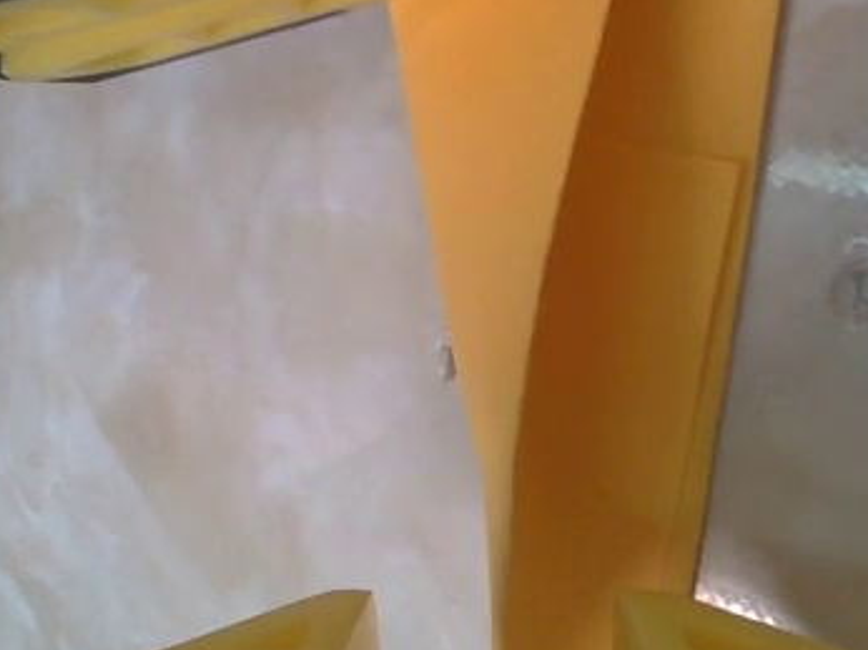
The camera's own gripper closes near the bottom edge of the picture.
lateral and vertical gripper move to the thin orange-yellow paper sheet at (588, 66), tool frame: 0.01 m right; 0.05 m up.
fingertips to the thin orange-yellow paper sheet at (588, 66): 0.06 m.
